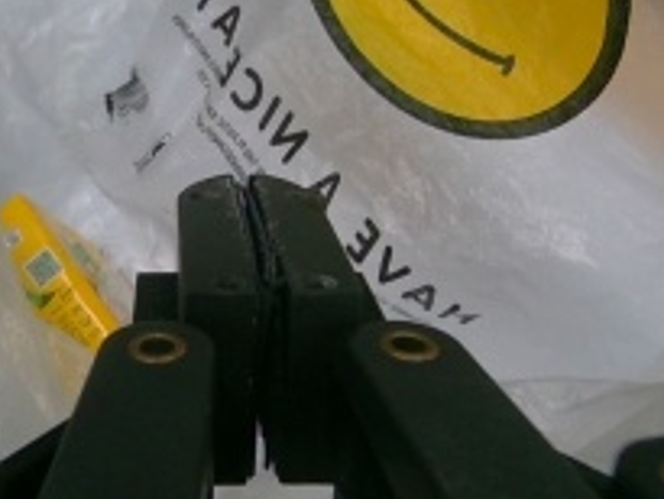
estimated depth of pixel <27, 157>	31.7 cm
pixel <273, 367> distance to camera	8.4 cm
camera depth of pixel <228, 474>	8.3 cm
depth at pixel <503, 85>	24.4 cm
